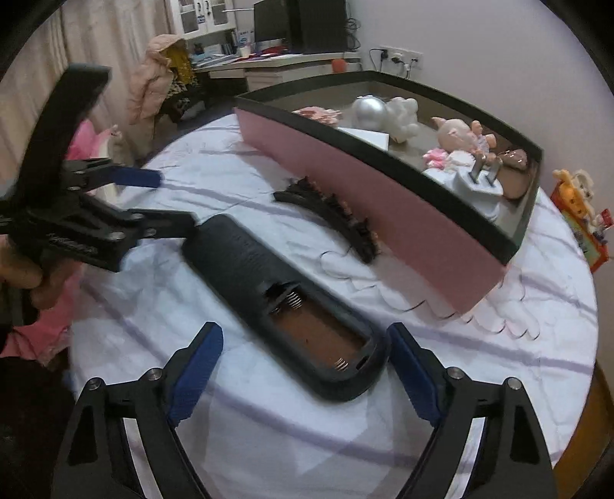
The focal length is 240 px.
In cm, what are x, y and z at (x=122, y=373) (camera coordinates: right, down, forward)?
(-11.1, 6.8, 10.2)

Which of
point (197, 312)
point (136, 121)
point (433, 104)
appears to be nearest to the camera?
point (197, 312)

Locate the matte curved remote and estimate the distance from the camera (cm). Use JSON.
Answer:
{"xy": [284, 303], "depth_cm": 11.6}

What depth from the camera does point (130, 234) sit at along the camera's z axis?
99mm

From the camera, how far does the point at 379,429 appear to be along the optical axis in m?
0.09

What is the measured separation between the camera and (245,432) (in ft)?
0.29

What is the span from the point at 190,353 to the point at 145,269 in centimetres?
10.6

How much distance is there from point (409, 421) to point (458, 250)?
0.281ft

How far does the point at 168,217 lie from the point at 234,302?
2.73 inches

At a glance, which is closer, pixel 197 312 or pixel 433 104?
pixel 197 312

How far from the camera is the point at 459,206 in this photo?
0.289ft

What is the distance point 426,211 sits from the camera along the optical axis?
0.10 meters

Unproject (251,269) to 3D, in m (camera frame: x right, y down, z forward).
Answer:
(-0.028, 0.004, 0.129)

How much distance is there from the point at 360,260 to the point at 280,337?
0.07 meters

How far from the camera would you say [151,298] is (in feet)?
0.44

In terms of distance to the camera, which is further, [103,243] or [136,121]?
[136,121]

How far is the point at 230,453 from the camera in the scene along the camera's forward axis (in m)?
0.08

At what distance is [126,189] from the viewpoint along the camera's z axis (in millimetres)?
225
